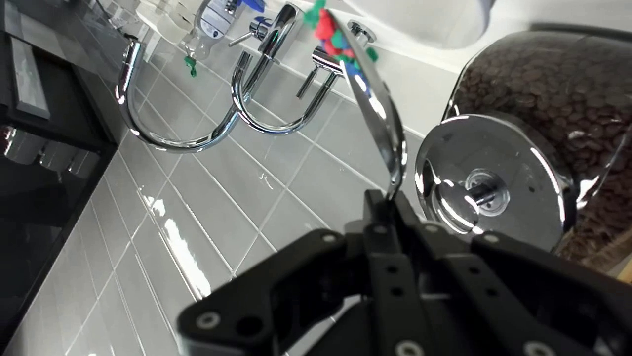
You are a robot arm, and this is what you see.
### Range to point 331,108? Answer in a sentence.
It's 68.4 cm away.

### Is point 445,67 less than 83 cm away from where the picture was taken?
Yes.

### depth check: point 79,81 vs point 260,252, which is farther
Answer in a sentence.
I think point 79,81.

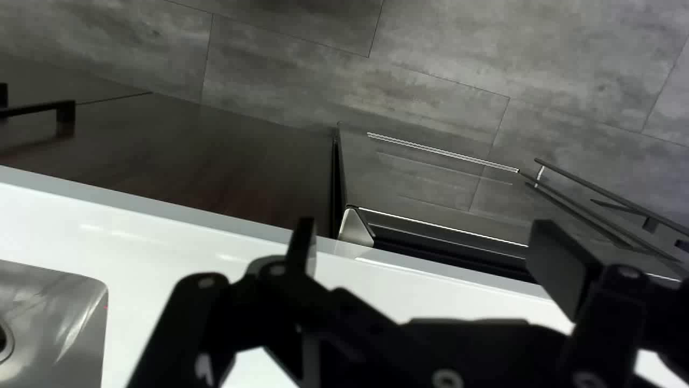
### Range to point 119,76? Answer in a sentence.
It's 120.4 cm away.

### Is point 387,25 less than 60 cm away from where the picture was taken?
No.

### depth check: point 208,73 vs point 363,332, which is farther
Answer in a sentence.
I think point 208,73.

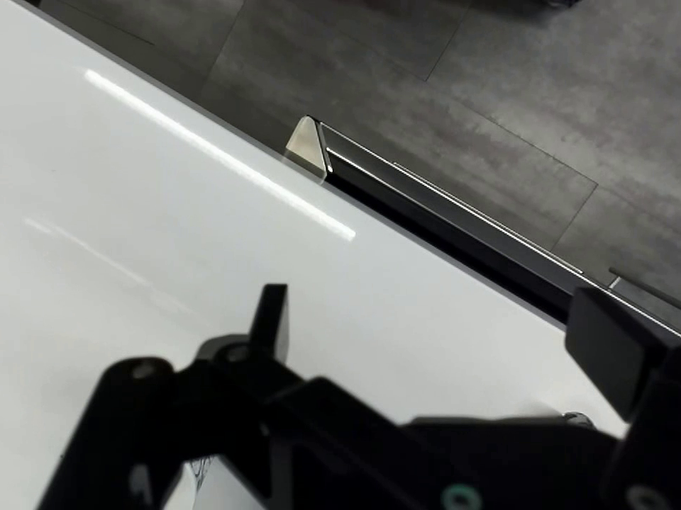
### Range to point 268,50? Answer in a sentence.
It's 126.1 cm away.

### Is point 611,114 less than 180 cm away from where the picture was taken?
Yes.

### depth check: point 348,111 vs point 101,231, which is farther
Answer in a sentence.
I think point 348,111.

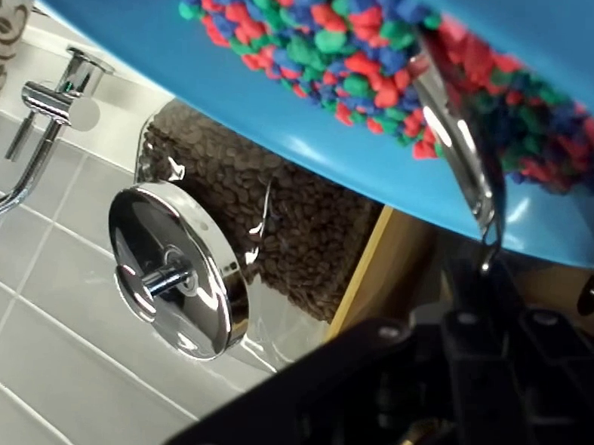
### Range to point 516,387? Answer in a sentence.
It's 9.0 cm away.

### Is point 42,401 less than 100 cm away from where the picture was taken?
Yes.

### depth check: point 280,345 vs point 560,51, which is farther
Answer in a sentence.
I think point 280,345.

